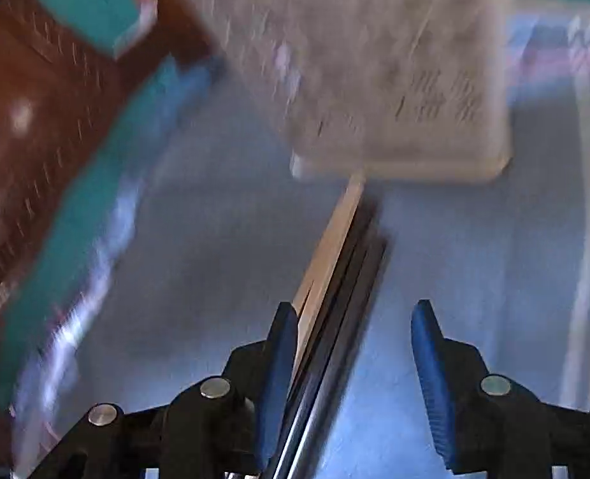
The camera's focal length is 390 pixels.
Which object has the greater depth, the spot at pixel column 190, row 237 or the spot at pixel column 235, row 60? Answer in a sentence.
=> The spot at pixel column 190, row 237 is the farther one.
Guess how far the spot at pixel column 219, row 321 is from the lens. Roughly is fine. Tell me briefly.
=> Close to 213 mm.
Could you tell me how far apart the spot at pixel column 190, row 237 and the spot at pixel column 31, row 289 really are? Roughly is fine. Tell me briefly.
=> Estimated: 136 mm.
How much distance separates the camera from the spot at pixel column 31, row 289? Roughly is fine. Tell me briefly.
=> About 243 mm from the camera.
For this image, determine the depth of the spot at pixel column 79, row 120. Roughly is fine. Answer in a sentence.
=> That's 245 mm.
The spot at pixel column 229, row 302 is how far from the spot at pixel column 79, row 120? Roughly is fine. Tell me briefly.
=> About 171 mm.
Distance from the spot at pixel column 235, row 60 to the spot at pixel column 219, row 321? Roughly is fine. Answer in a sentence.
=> I'd say 141 mm.
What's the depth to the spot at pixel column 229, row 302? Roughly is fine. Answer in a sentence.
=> The spot at pixel column 229, row 302 sits about 217 mm away.
